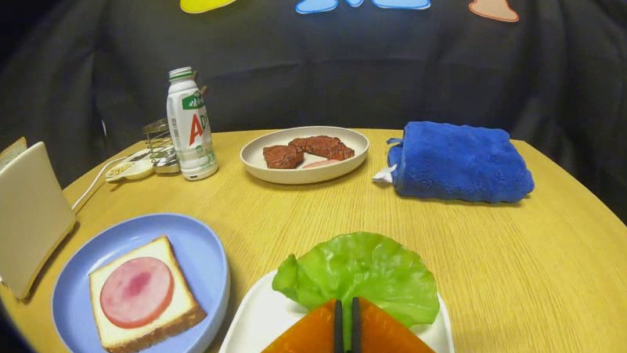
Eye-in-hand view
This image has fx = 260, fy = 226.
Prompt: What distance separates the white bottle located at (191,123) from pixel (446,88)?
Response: about 0.616 metres

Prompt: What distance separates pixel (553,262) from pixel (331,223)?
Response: about 0.256 metres

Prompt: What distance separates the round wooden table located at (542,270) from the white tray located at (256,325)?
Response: about 0.269 metres

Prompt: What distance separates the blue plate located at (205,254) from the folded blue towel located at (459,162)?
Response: about 0.303 metres

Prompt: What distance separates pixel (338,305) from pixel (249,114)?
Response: about 0.700 metres

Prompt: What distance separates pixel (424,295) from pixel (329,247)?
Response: about 0.075 metres

